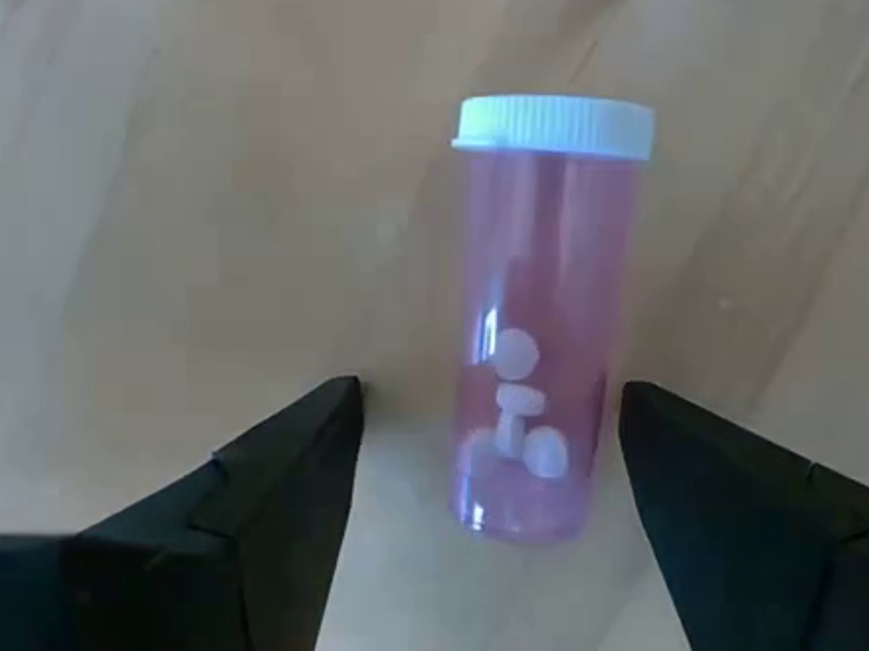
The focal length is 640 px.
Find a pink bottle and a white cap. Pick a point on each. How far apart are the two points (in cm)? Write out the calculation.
Pink bottle: at (569, 224), depth ~ 10.3 cm
White cap: at (543, 123), depth ~ 9.3 cm
Offset across the image ~ 1.5 cm
Depth offset = 10.3 - 9.3 = 1.0 cm
Distance = sqrt(offset across the image**2 + depth offset**2) = sqrt(1.5**2 + 1.0**2) = 1.8 cm
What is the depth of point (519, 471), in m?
0.11
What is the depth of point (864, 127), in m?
0.11
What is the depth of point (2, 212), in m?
0.11
